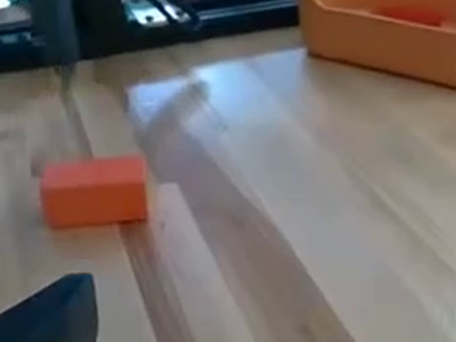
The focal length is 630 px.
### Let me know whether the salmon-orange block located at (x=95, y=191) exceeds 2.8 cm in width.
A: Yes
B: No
A: Yes

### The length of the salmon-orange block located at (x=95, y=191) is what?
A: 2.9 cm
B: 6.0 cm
B: 6.0 cm

